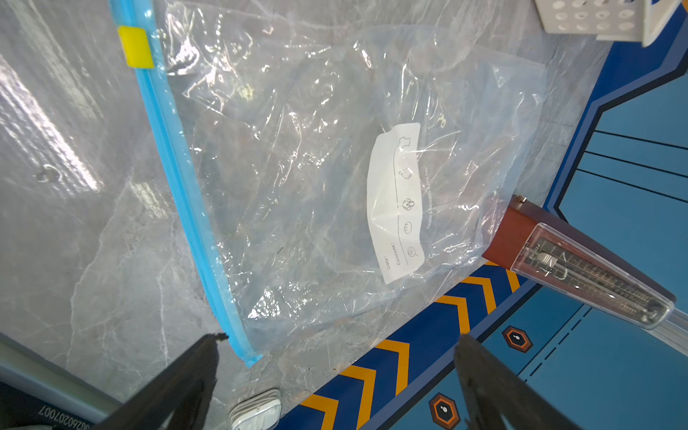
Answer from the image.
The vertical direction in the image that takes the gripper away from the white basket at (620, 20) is down.
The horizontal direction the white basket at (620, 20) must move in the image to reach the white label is left.
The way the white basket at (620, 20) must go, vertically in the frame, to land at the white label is down.
